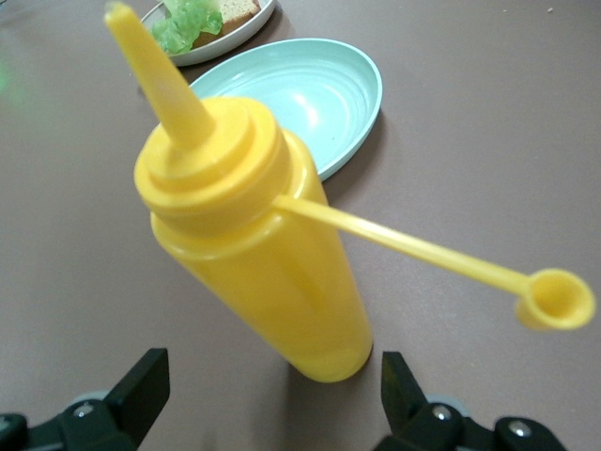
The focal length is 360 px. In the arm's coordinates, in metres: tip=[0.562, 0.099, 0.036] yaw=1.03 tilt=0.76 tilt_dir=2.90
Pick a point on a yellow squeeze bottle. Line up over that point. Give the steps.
Yellow squeeze bottle: pixel (218, 160)
Spot straight below the gripper: (278, 359)
Gap right in the picture: about 0.023 m (as if seen from straight overhead; perspective puts the point's pixel left of the landing spot)
Gap up in the picture: about 0.013 m
Picture right, in the arm's axes = (cos(yaw), sin(yaw)) = (cos(1.03), sin(1.03)) = (0.515, 0.857)
Picture up, in the arm's axes = (-sin(yaw), cos(yaw)) = (-0.857, 0.515)
Move = gap right * picture right + gap up * picture up = 0.023 * (0.515, 0.857) + 0.013 * (-0.857, 0.515) = (0.001, 0.026) m
Goal = tip + move = (0.562, 0.099) + (0.001, 0.026) = (0.563, 0.125) m
Distance to move = sqrt(0.001^2 + 0.026^2) = 0.026 m
Lined up to begin with (within 0.02 m)? 0.026 >= 0.02, so no
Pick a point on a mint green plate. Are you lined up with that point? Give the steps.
Mint green plate: pixel (320, 85)
Spot straight below the gripper: (278, 359)
Gap right in the picture: about 0.022 m
Gap up in the picture: about 0.251 m
Picture right, in the arm's axes = (cos(yaw), sin(yaw)) = (cos(1.03), sin(1.03)) = (0.515, 0.857)
Picture up, in the arm's axes = (-sin(yaw), cos(yaw)) = (-0.857, 0.515)
Move = gap right * picture right + gap up * picture up = 0.022 * (0.515, 0.857) + 0.251 * (-0.857, 0.515) = (-0.204, 0.148) m
Goal = tip + move = (0.562, 0.099) + (-0.204, 0.148) = (0.358, 0.247) m
Distance to move = sqrt((-0.204)^2 + 0.148^2) = 0.252 m
Lined up (within 0.02 m)? 0.252 >= 0.02, so no
